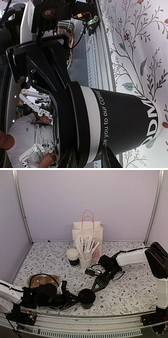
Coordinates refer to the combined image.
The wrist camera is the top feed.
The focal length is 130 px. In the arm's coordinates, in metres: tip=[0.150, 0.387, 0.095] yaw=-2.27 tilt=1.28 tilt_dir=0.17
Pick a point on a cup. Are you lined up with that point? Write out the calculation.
Cup: at (119, 118)
Spot straight below the gripper: (116, 147)
Offset right in the picture ~ 0.006 m
Offset up in the picture ~ 0.027 m
Picture right, in the arm's axes = (cos(yaw), sin(yaw)) = (cos(-2.27), sin(-2.27)) = (-0.644, -0.765)
Picture up, in the arm's axes = (-sin(yaw), cos(yaw)) = (0.765, -0.644)
Move = offset right * picture right + offset up * picture up = 0.006 * (-0.644, -0.765) + 0.027 * (0.765, -0.644) = (0.017, -0.022) m
Goal = tip + move = (0.150, 0.387) + (0.017, -0.022) = (0.167, 0.365) m
Length of the move = sqrt(0.017**2 + (-0.022)**2) = 0.028 m
Lined up (within 0.02 m)? 0.028 >= 0.02, so no
